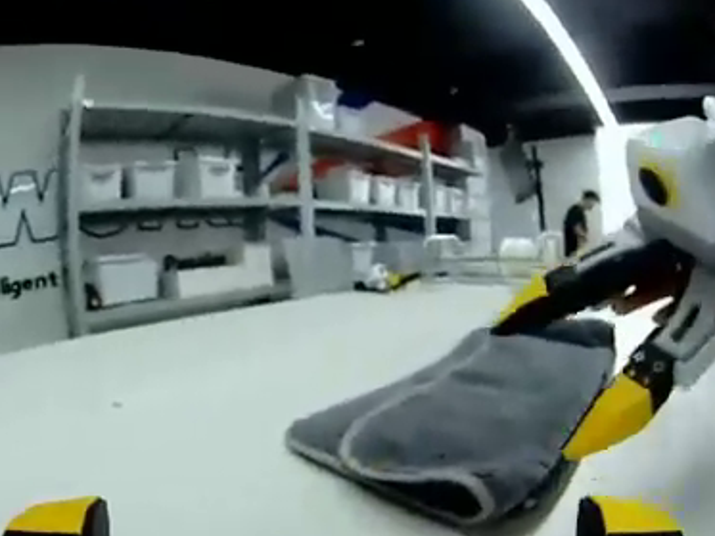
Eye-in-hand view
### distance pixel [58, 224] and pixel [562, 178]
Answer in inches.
I'd say 241.2 in.

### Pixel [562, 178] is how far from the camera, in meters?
That's 5.522 m.

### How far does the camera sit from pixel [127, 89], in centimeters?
Close to 239.0 cm.

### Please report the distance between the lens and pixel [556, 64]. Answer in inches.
I'd estimate 143.5 in.

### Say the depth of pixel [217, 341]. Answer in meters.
0.674 m, roughly.

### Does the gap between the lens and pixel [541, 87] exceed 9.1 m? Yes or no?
no

